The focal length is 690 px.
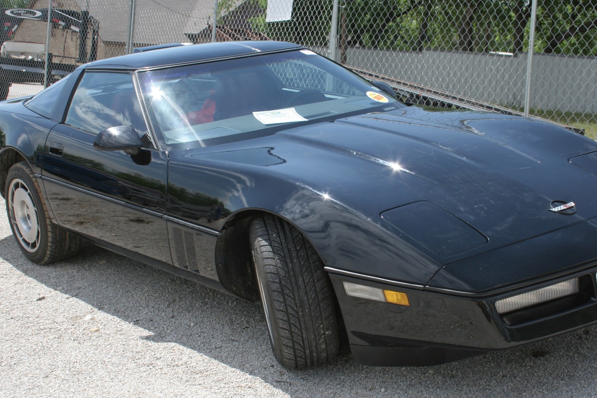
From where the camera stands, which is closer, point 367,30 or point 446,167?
point 446,167

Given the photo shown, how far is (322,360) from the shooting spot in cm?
281

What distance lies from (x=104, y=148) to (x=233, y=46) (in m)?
1.13

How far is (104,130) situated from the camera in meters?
3.56

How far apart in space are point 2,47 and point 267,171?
13.3m

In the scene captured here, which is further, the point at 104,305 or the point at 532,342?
the point at 104,305

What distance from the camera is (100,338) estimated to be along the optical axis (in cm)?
342

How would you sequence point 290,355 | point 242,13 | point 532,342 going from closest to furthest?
point 532,342
point 290,355
point 242,13

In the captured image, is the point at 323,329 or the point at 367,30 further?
the point at 367,30

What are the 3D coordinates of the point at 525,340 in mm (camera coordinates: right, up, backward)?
(783, -489, -2349)

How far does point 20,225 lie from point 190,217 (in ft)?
6.61

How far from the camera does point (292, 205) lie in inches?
106

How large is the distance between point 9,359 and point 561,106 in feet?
51.4

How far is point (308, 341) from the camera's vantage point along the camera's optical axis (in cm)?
274

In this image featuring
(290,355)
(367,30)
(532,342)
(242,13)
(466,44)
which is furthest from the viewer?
(466,44)

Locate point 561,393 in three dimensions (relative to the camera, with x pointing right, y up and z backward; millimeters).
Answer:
(994, -735, -2565)

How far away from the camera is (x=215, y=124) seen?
3481mm

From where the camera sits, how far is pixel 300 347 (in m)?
2.76

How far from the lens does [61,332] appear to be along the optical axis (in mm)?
3511

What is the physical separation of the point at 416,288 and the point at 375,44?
11.6m

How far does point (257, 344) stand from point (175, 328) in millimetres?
503

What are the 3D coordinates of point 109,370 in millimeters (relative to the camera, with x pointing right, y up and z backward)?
(-834, -756, -3055)

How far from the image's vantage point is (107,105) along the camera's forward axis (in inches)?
154
